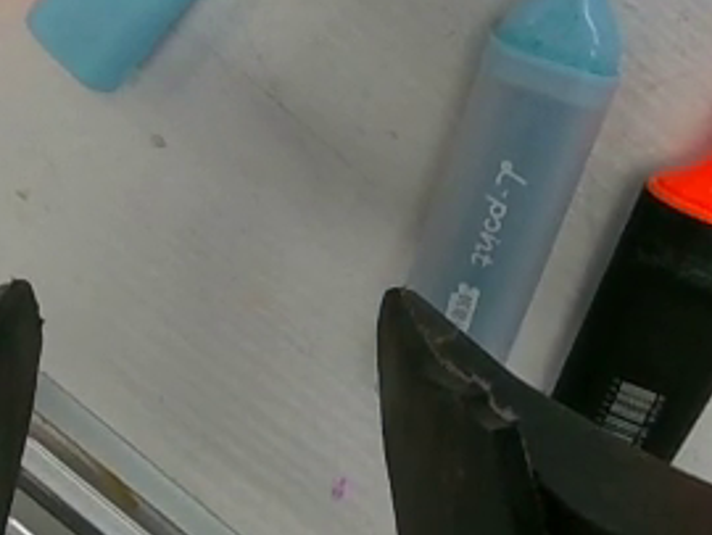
1. Can you tell how far the pale blue marker at <526, 169> is from the camera? A rough figure will do.
188 millimetres
2. Guess how far the black-barrelled orange marker at <697, 288> is from the lens. A rough figure will do.
188 millimetres
3. Determine the distance from the black-barrelled orange marker at <697, 288> to the point at <386, 512>. A rough figure will do.
91 millimetres
4. How far does the camera sit from the point at <652, 83>? A rough figure will do.
191 millimetres
